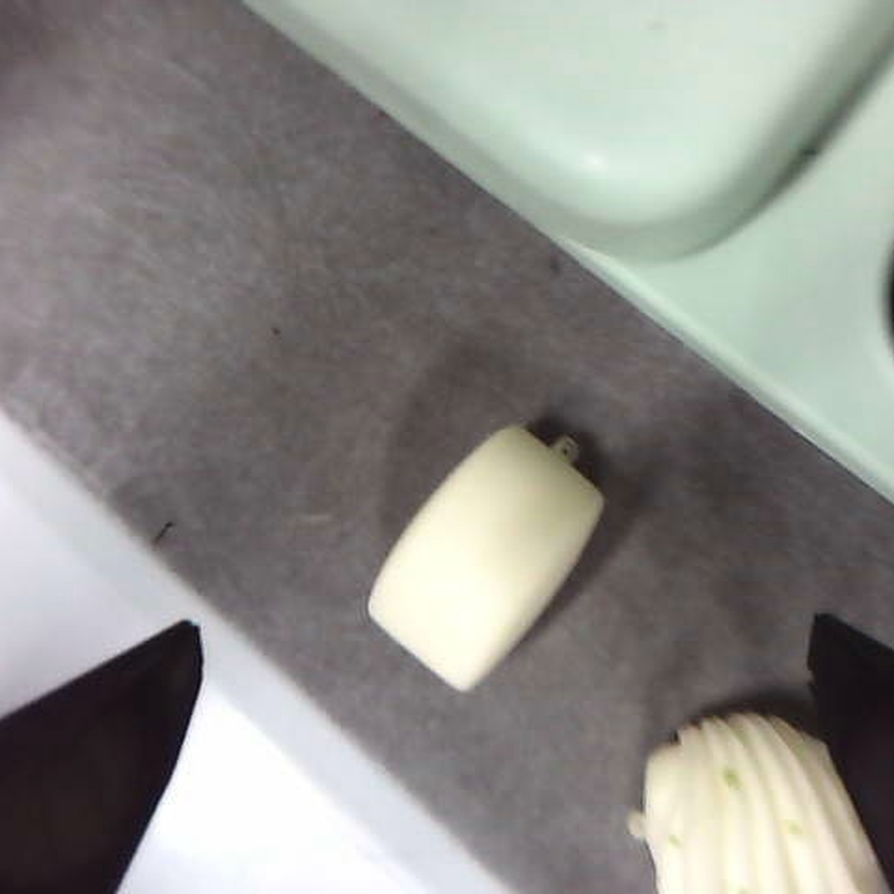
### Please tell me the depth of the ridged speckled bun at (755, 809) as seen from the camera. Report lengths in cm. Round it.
Depth: 19 centimetres.

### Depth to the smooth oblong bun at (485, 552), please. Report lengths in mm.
Somewhere near 192 millimetres.

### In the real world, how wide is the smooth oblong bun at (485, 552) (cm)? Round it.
Around 4 centimetres, I'd say.

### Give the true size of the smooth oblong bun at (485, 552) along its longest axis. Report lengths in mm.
71 millimetres.

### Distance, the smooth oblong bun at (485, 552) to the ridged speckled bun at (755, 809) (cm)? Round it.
Best guess: 8 centimetres.

